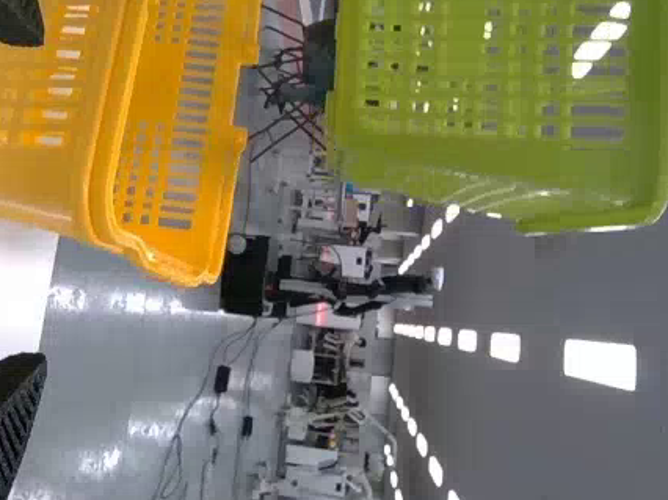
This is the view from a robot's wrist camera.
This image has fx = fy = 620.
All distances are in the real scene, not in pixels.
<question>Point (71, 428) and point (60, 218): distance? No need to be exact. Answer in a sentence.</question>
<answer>I get 2.3 meters.</answer>
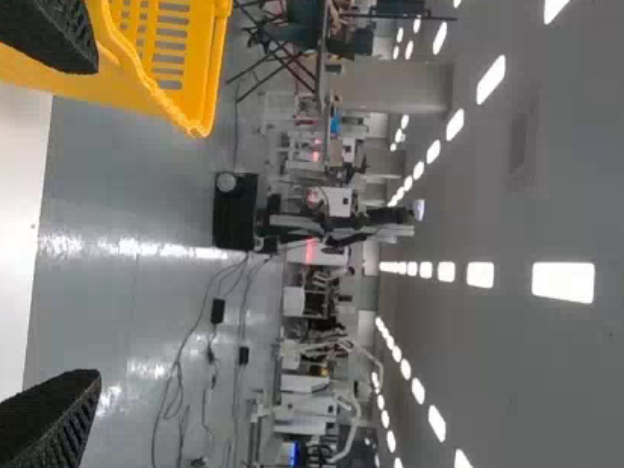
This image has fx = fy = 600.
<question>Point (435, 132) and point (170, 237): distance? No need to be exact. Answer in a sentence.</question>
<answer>I get 5.6 meters.</answer>
